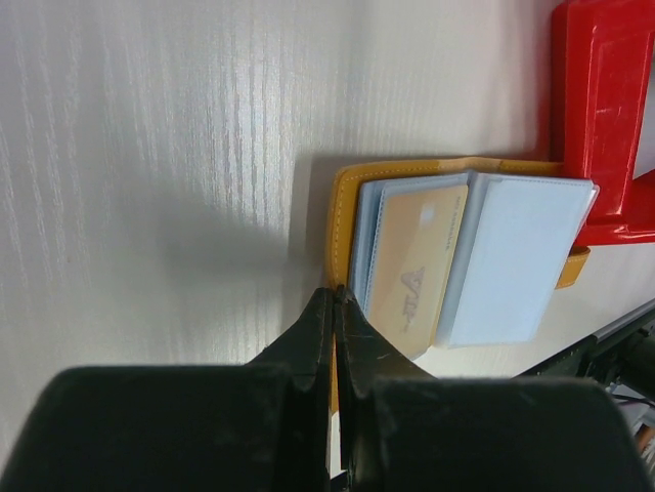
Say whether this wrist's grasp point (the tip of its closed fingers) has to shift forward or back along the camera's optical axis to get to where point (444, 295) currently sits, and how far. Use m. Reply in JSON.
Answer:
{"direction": "forward", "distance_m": 0.043}

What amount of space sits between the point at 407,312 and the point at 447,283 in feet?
0.090

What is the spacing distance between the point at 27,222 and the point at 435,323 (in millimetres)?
165

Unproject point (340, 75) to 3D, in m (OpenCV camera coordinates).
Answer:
(0.002, -0.055, 0.129)

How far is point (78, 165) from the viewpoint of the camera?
0.099 meters

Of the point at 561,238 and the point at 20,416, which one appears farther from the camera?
the point at 561,238

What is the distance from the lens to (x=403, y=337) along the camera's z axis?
0.595 ft

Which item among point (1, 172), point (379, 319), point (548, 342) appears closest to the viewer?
point (1, 172)

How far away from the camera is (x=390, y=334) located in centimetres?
17.4

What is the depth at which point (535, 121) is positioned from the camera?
198 millimetres

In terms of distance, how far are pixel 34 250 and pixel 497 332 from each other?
19.6cm

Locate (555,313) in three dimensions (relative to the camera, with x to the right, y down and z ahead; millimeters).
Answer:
(175, 52, 312)

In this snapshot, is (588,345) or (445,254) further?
(588,345)

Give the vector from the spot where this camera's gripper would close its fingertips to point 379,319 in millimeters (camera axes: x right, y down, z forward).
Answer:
(18, 11, 16)

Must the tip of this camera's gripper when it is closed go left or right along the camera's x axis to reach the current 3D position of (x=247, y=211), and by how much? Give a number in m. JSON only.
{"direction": "left", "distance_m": 0.029}

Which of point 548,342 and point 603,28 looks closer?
point 603,28

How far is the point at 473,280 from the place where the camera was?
0.187m

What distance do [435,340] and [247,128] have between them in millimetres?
141

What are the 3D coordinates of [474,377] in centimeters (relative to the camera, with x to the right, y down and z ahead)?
(1.2, 1.1, 3.3)

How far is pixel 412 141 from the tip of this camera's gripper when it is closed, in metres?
0.068

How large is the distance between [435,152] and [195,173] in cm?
9.9

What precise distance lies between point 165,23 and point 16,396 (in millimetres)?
110

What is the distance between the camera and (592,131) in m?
0.184

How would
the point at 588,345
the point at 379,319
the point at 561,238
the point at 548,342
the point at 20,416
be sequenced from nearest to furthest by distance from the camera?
the point at 20,416, the point at 379,319, the point at 561,238, the point at 548,342, the point at 588,345

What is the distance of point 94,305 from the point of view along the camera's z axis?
114mm

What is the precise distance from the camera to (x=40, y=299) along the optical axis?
0.106 meters

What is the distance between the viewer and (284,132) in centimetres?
12.6
